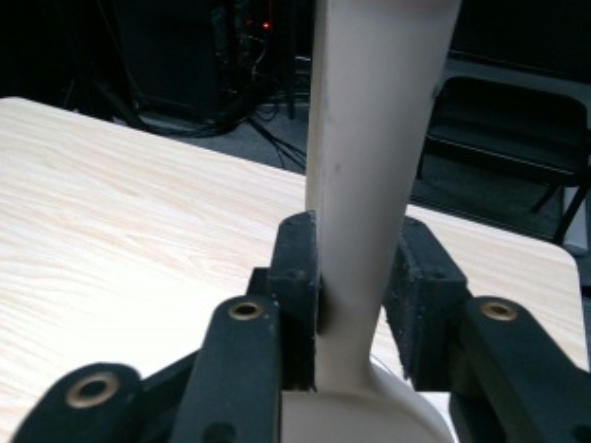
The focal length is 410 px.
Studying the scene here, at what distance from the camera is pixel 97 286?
36.7cm

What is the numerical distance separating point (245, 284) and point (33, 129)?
15.84 inches

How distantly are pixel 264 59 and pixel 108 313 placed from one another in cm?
167.4

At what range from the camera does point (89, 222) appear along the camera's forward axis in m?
0.427

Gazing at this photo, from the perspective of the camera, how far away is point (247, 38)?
5.665 feet

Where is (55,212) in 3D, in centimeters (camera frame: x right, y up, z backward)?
(-24.9, 0.9, -43.8)

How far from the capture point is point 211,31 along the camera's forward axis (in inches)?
55.12

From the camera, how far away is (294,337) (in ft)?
0.251

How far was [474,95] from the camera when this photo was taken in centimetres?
114.4

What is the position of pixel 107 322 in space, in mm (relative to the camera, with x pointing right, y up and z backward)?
(-152, -82, -339)

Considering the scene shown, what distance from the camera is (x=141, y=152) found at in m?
0.525

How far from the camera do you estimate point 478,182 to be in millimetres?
1480

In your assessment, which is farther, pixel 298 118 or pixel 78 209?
pixel 298 118

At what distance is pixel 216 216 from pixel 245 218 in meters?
0.030

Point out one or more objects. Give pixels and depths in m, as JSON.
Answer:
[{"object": "handle", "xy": [377, 108], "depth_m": 0.057}]

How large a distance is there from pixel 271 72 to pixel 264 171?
1.474 meters

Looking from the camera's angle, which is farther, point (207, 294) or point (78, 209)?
point (78, 209)

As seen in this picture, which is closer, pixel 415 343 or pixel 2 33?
pixel 415 343
